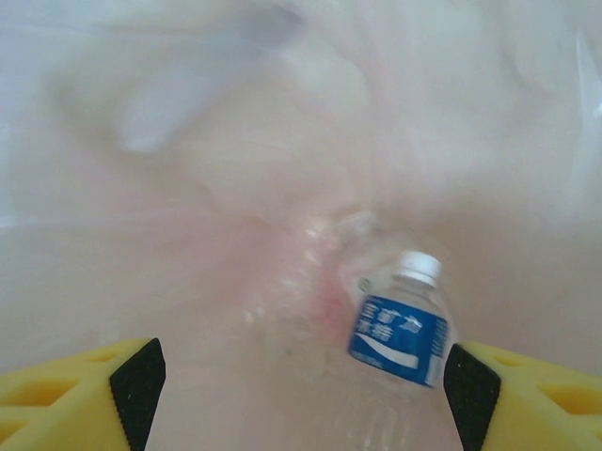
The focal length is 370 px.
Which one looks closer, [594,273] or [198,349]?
[594,273]

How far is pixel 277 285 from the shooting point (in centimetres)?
37.8

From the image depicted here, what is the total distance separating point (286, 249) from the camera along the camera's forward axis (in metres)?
0.35

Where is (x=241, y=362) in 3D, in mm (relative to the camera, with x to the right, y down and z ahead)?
(-58, 138, 372)

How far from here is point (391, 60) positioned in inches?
6.69

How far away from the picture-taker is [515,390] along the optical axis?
2.62 inches

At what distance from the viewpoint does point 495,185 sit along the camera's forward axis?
0.23 metres

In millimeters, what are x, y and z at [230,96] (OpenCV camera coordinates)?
(-31, -59, 169)

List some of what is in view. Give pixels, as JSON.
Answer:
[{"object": "blue-labelled bottle", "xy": [397, 336]}]

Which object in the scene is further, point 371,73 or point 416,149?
point 416,149

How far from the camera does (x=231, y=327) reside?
38.0 centimetres

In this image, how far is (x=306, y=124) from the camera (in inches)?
8.14

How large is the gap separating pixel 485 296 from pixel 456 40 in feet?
0.65

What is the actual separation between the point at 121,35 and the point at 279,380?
1.075 feet

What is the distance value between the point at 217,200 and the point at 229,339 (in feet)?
0.67

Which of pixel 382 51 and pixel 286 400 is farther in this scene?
pixel 286 400

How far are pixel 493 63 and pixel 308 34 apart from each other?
8.1 centimetres

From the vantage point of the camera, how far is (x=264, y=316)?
14.92 inches
